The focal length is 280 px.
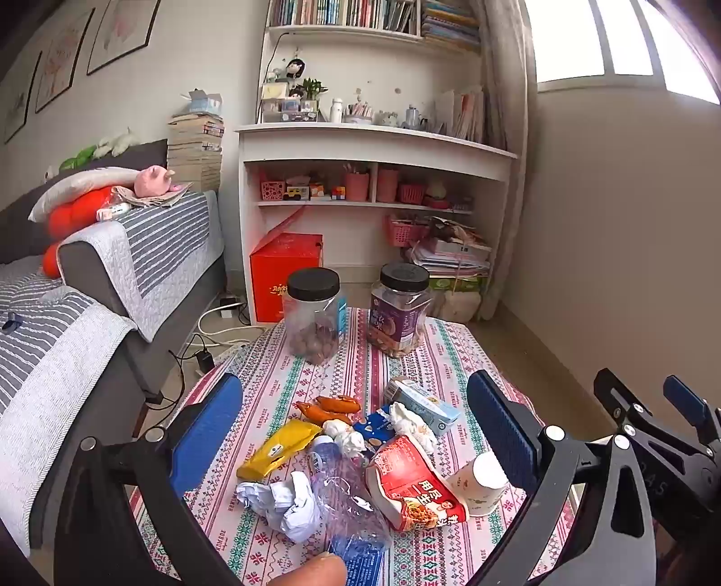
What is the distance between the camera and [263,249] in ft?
3.397

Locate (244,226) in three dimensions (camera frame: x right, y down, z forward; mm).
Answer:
(-387, -250, 893)

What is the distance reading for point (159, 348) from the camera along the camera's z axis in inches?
26.11

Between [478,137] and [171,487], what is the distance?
51.67 inches

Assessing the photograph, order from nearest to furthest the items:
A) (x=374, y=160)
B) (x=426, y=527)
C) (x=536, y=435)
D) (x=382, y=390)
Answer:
(x=536, y=435) → (x=426, y=527) → (x=382, y=390) → (x=374, y=160)

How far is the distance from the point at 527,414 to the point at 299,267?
980 millimetres

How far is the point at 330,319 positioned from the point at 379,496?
30.8 centimetres

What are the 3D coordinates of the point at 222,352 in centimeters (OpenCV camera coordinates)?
(-47.0, 19.4, 89.5)

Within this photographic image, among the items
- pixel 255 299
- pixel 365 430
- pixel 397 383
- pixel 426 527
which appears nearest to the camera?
pixel 426 527

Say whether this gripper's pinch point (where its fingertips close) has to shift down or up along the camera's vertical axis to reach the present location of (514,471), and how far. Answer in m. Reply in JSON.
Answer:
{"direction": "down", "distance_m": 0.018}

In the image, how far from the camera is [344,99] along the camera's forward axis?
1.029 meters

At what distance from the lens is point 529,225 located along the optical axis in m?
0.943

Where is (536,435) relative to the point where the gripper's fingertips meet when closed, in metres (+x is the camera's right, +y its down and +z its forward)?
(0.054, 0.005, -0.070)

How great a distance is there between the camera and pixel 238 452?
1.065ft

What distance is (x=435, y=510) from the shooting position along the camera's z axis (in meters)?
0.228

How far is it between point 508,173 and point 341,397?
3.276 ft

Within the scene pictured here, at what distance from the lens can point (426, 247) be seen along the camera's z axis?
1073 mm

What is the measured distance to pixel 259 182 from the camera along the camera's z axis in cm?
102.3

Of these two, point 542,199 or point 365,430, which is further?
point 542,199

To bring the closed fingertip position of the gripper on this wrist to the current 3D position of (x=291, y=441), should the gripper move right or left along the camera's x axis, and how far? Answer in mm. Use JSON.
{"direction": "left", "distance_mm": 88}

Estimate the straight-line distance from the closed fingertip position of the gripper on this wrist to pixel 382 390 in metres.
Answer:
0.361

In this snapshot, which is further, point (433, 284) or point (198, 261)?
point (433, 284)

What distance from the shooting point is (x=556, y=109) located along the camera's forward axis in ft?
2.101

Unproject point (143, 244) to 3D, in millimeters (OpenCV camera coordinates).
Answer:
(-560, -143, 566)

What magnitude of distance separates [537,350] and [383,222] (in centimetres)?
92.4

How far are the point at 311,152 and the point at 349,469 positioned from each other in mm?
838

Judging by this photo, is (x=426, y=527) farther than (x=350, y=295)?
No
